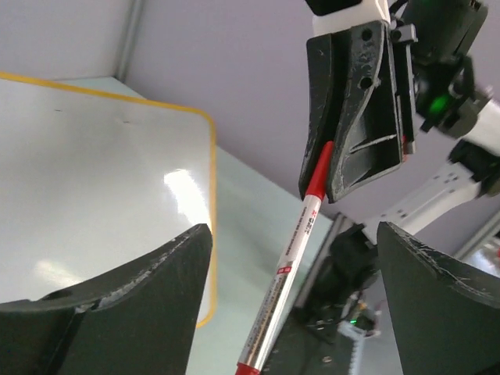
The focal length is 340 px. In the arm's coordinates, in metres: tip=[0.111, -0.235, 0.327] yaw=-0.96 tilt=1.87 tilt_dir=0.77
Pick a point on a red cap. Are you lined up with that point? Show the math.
Red cap: at (316, 189)
Going straight down, the gripper lands at: (269, 267)
Error right in the image ≈ 0.014 m
Error up in the image ≈ 0.044 m
Image right, in the arm's axes = (cos(yaw), sin(yaw)) = (cos(-0.96), sin(-0.96)) = (0.574, -0.819)
Image up, in the arm's axes = (-sin(yaw), cos(yaw)) = (0.819, 0.574)
Move = error right · image right + error up · image up = 0.014 · (0.574, -0.819) + 0.044 · (0.819, 0.574) = (0.044, 0.014) m
Target = tip + move = (0.111, -0.235) + (0.044, 0.014) = (0.155, -0.221) m
Length of the move = √(0.044² + 0.014²) = 0.046 m
Lined up (within 0.02 m)? 0.046 ≥ 0.02, so no
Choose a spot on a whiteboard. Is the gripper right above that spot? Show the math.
Whiteboard: at (91, 173)
Going straight down, the gripper lands at: (269, 267)
Error right in the image ≈ -0.158 m
Error up in the image ≈ 0.193 m
Image right, in the arm's axes = (cos(yaw), sin(yaw)) = (cos(-0.96), sin(-0.96)) = (0.574, -0.819)
Image up, in the arm's axes = (-sin(yaw), cos(yaw)) = (0.819, 0.574)
Move = error right · image right + error up · image up = -0.158 · (0.574, -0.819) + 0.193 · (0.819, 0.574) = (0.067, 0.240) m
Target = tip + move = (0.111, -0.235) + (0.067, 0.240) = (0.178, 0.005) m
Length of the move = √(0.067² + 0.240²) = 0.249 m
Lined up (within 0.02 m)? 0.249 ≥ 0.02, so no
